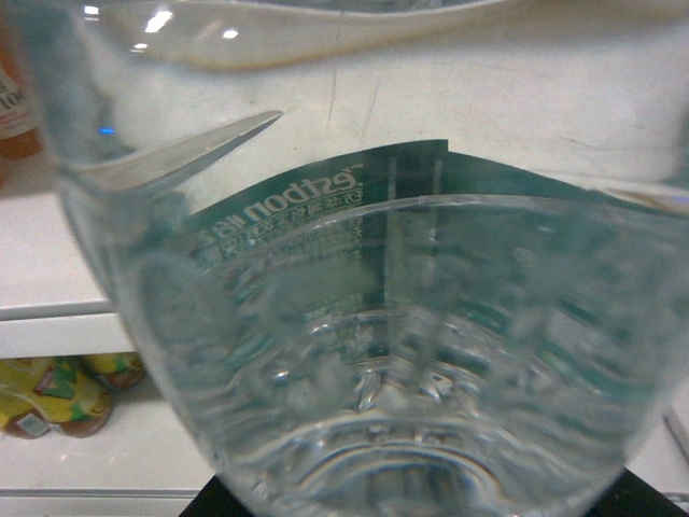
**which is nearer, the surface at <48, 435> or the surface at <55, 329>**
surface at <55, 329>

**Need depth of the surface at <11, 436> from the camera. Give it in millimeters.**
528

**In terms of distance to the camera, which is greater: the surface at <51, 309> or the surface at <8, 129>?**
surface at <8, 129>

